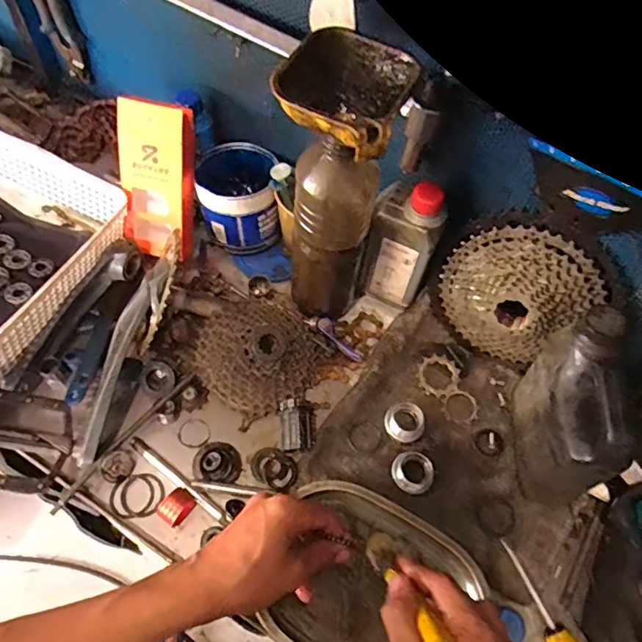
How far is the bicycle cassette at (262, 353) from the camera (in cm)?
57.5
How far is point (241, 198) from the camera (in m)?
0.61
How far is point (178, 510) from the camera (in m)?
0.49
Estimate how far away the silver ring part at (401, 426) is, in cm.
56.8
